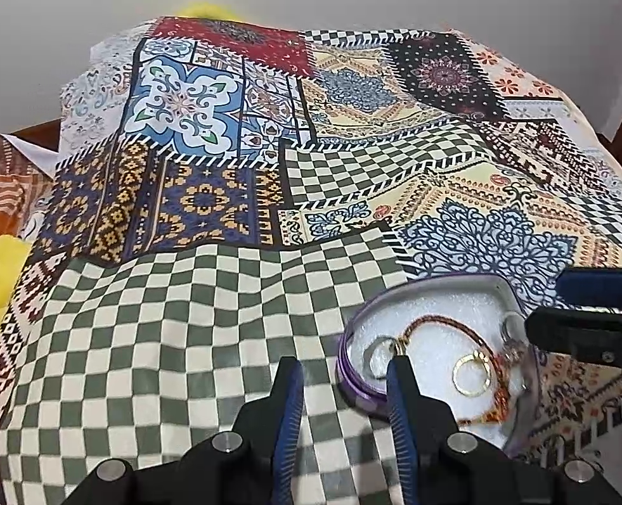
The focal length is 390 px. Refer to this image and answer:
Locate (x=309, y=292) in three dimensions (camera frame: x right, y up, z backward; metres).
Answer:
(-0.001, -0.023, -0.228)

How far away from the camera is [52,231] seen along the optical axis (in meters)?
0.30

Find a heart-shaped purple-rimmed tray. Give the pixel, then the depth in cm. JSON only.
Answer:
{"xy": [355, 401], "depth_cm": 18.2}

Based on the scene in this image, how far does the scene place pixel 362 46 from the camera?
2.022ft

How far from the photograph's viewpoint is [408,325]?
0.605 feet

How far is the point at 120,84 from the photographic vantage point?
1.199 feet

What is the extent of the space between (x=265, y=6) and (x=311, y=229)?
109.2 centimetres

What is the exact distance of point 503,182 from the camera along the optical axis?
29.0 centimetres

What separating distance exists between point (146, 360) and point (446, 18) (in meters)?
1.47

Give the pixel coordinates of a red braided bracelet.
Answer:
(440, 322)

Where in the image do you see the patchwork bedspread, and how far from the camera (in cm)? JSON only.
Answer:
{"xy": [219, 306], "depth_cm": 22.3}

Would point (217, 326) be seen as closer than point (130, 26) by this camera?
Yes

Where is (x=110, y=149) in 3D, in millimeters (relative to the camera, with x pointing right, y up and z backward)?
(-191, 99, -327)

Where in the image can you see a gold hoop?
(475,372)

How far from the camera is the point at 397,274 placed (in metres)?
0.23

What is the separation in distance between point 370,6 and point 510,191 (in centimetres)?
114.5

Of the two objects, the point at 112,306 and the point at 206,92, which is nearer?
the point at 112,306

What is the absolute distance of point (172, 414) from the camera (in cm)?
16.8

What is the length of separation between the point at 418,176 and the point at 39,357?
0.30 metres

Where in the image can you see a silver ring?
(380,353)

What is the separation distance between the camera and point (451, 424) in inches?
3.28

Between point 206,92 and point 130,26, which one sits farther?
point 130,26
